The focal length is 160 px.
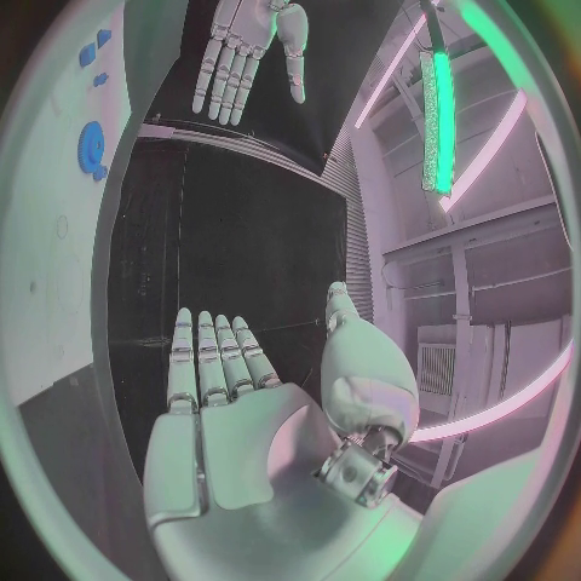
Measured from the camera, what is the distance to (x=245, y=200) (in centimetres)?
87.7

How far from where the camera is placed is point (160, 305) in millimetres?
666

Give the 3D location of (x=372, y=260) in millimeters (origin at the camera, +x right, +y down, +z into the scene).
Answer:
(1004, -268, 1729)

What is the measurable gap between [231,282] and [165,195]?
50.7cm

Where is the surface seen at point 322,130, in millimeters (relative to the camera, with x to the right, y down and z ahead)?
(274, -932, 966)

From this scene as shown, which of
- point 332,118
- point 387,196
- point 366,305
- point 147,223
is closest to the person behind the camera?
point 147,223

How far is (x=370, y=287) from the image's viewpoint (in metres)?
1.67

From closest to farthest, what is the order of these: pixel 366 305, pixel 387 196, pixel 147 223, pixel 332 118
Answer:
1. pixel 147 223
2. pixel 332 118
3. pixel 366 305
4. pixel 387 196

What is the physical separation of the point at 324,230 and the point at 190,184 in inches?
38.10

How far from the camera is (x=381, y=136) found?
7.723 ft

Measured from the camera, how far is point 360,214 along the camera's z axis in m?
1.67

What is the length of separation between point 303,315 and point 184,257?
787 millimetres

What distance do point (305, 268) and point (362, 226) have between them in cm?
100.4

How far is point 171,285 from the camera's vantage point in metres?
0.69

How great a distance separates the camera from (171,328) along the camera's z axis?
70.2 centimetres

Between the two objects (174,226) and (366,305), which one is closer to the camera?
(174,226)

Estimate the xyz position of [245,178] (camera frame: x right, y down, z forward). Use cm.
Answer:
(-23.5, -52.6, 87.2)

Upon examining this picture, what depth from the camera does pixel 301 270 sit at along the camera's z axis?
3.656 feet

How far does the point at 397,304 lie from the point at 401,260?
48.8 centimetres

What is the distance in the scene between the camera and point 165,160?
61.9 cm

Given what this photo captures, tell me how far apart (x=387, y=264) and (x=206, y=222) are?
2.11m

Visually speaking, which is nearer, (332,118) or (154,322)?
(154,322)
